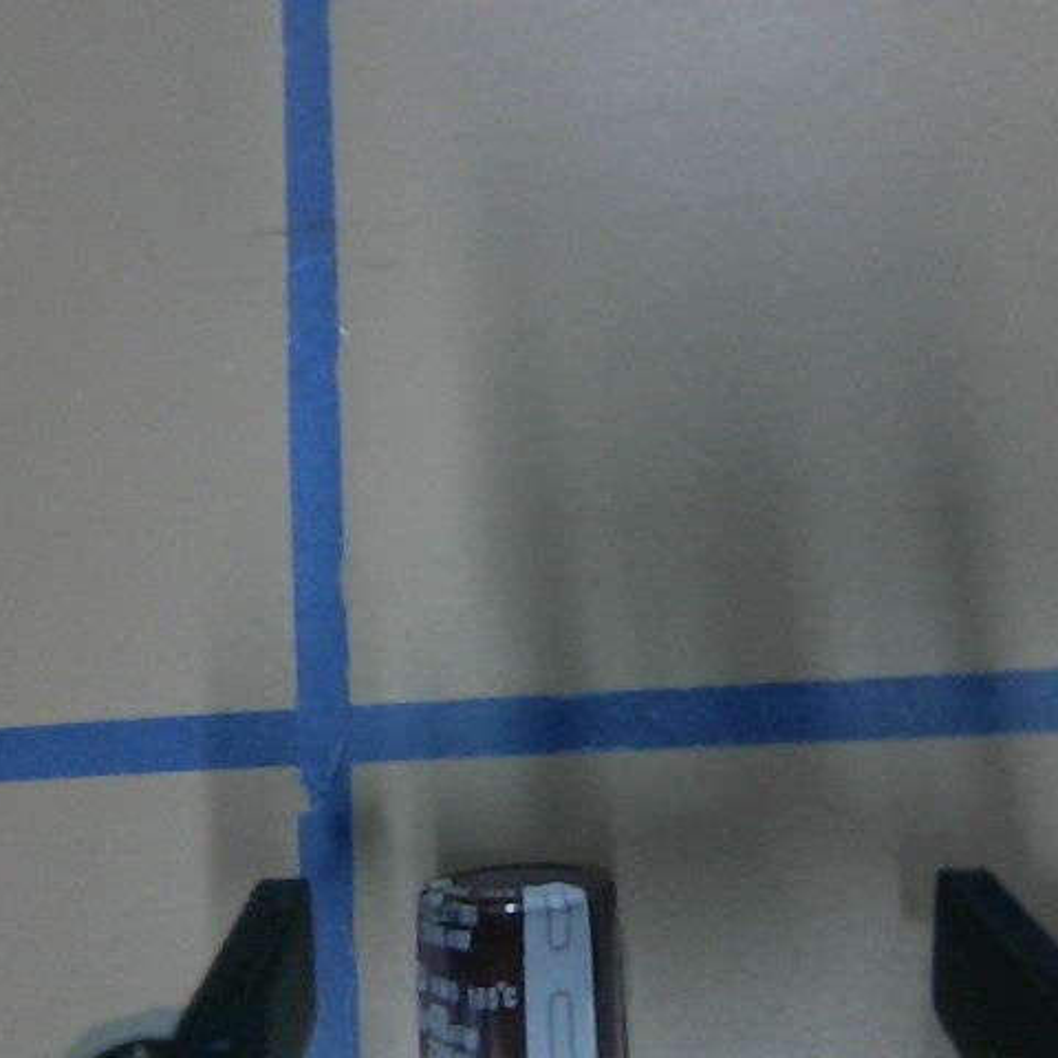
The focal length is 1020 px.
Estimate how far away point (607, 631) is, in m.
0.173
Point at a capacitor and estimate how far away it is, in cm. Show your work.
Position in the image: (516, 937)
Edge pixels: (419, 961), (618, 961)
Size in pixels = 618 - 419 = 199 px
True size ≈ 2.8 cm
Depth = focal length · true size / size in pixels = 1020 · 2.8 / 199 = 14.4 cm
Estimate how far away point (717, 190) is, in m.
0.181
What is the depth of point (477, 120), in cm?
19.1
